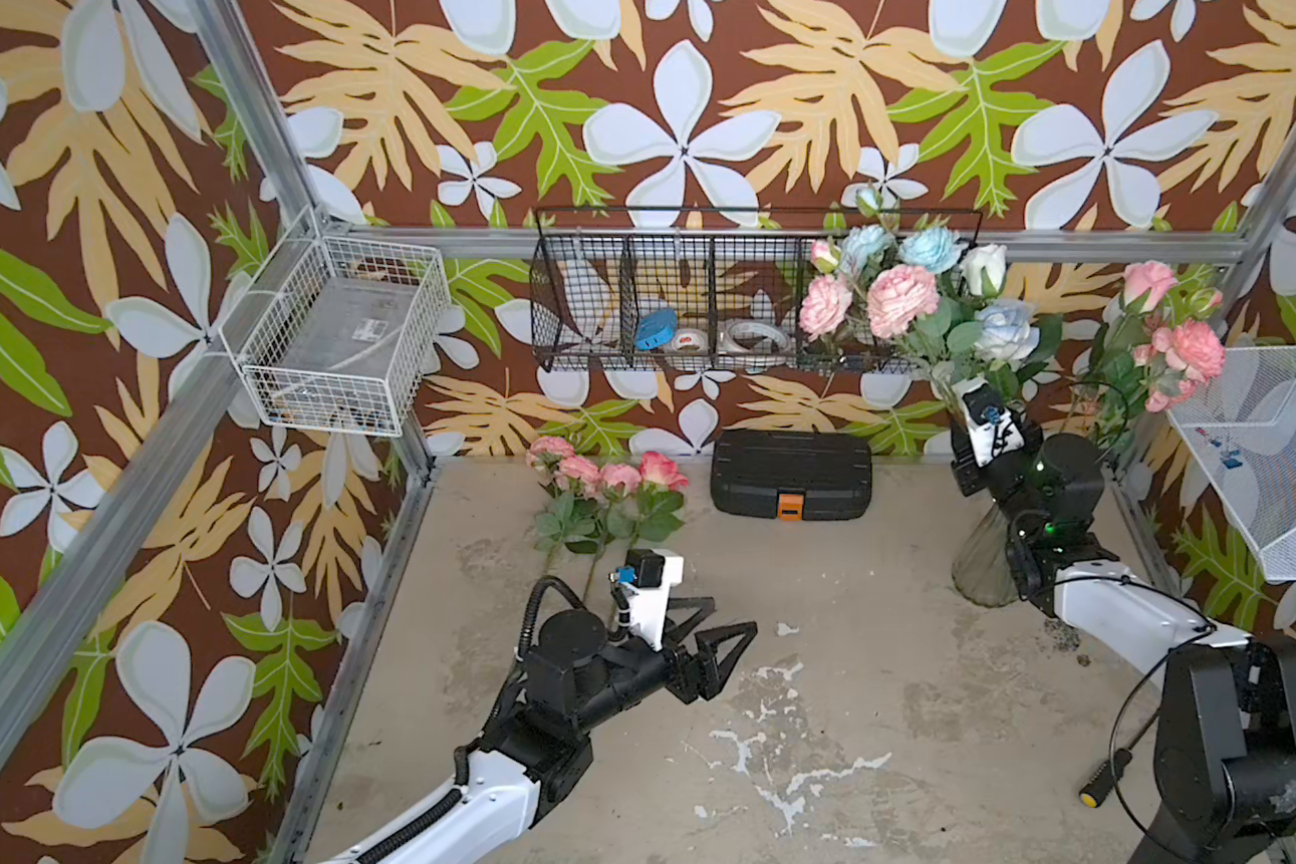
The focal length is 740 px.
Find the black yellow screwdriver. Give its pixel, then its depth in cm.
(1091, 793), 85.9 cm
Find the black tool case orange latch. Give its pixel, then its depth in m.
(790, 476), 1.150 m
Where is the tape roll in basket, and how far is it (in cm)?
(751, 333), 100.1 cm
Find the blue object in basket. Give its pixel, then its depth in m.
(657, 327), 0.977 m
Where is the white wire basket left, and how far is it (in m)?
(337, 336), 0.865 m
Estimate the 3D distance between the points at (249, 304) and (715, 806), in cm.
77.8
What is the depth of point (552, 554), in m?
1.09
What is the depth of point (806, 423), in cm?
122.8
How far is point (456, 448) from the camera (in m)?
1.26
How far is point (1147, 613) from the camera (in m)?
0.59
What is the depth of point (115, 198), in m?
0.65
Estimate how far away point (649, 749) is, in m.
0.92
